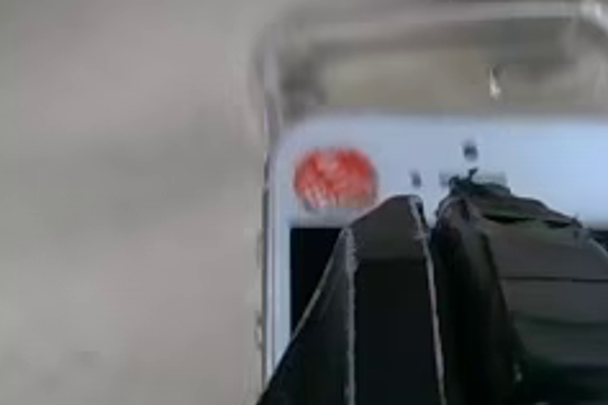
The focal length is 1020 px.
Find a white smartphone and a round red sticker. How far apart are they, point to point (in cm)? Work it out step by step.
White smartphone: at (593, 170), depth ~ 14.2 cm
Round red sticker: at (332, 178), depth ~ 13.8 cm
Difference across the image ~ 3.7 cm
Depth difference = 14.2 - 13.8 = 0.4 cm
Straight-line distance = sqrt(difference across the image**2 + depth difference**2) = sqrt(3.7**2 + 0.4**2) = 3.7 cm
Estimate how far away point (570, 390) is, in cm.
6.2
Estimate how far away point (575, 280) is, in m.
0.075
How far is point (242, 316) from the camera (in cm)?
14.3
